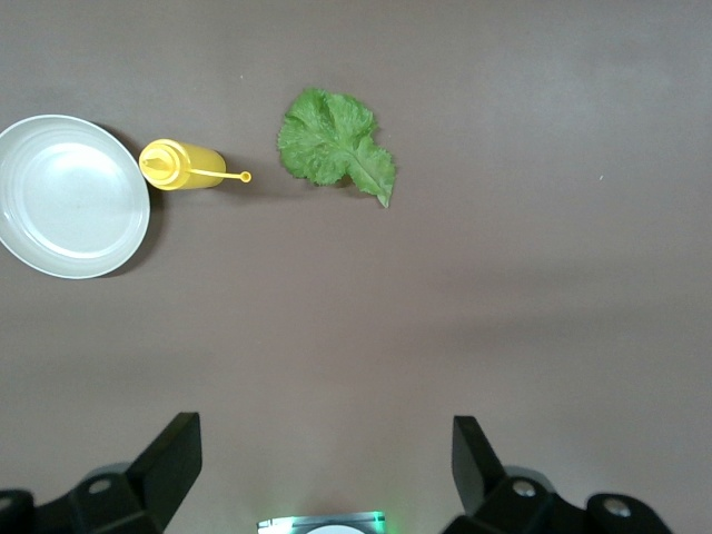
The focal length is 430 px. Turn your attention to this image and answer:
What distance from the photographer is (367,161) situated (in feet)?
1.761

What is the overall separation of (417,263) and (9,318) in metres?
0.556

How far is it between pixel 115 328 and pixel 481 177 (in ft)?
1.748

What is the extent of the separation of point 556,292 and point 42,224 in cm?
68.8

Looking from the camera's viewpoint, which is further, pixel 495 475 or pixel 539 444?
pixel 539 444

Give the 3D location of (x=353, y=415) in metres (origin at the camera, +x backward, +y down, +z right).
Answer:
(-0.627, 0.214, -0.008)

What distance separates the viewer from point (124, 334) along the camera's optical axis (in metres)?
0.587

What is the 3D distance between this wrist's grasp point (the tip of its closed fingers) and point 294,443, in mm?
517

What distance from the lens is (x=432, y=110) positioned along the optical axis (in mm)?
540

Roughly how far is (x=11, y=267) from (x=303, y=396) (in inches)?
16.68

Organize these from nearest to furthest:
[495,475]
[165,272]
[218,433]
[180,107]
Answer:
1. [495,475]
2. [180,107]
3. [165,272]
4. [218,433]

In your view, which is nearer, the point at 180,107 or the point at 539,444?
the point at 180,107

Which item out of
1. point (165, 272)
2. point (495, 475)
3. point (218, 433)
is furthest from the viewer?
point (218, 433)

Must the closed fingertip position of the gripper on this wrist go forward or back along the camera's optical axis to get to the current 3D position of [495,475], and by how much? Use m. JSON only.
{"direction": "back", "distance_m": 0.051}

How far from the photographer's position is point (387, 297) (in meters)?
0.591

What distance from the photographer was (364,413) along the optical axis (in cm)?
62.7

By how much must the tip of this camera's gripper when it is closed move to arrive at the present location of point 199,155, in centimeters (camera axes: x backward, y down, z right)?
(-28.3, -17.8, -15.5)

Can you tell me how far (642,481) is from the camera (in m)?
0.673

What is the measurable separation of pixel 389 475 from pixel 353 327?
24.6cm

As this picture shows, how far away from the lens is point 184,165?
1.331 feet

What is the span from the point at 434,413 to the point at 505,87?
0.457 meters

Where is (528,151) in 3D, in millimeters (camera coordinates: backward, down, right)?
(-556, -152, 221)

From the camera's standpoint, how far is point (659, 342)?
0.622 m

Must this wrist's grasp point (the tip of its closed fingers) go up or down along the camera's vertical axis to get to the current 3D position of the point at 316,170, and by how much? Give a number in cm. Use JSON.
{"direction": "up", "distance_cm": 18.1}

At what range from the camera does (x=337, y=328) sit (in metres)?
0.597

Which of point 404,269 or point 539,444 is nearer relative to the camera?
point 404,269

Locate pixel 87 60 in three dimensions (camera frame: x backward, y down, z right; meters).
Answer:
(-0.511, -0.250, -0.325)
